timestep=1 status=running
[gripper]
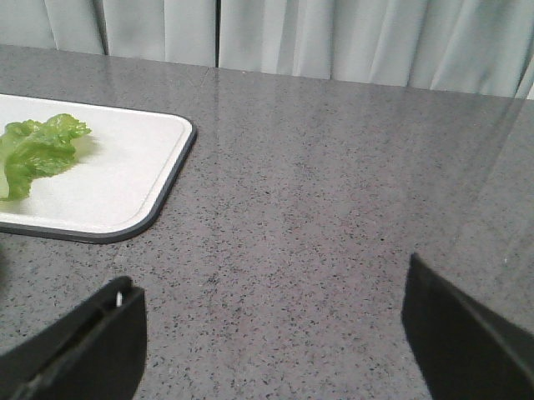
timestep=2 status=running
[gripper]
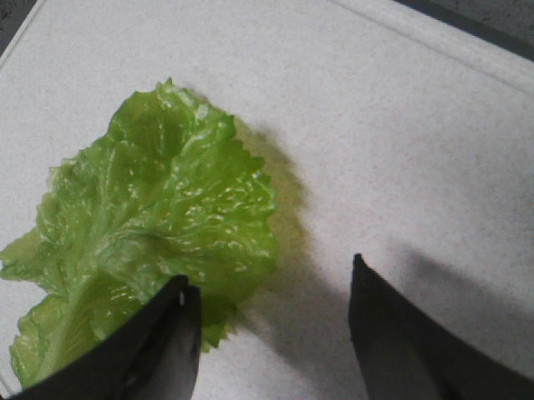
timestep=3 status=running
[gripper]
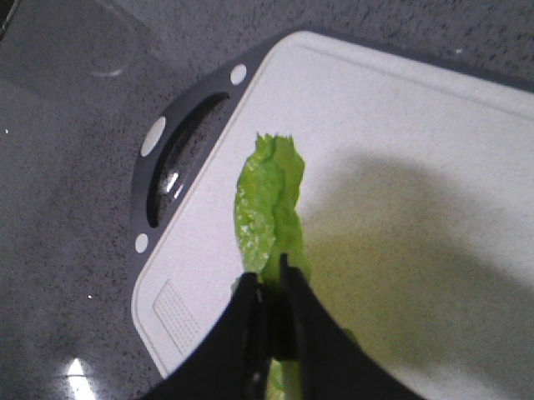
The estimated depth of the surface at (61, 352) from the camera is 354 mm.
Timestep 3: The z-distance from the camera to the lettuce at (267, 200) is 127 mm.
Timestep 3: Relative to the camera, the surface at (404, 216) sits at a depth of 190 mm.
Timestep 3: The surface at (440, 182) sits 185 mm from the camera.
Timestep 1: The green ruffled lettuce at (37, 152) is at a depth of 425 mm.
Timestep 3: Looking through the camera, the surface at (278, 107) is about 266 mm away.
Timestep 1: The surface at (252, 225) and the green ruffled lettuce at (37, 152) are 235 mm apart.
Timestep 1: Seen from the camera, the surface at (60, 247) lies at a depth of 351 mm.
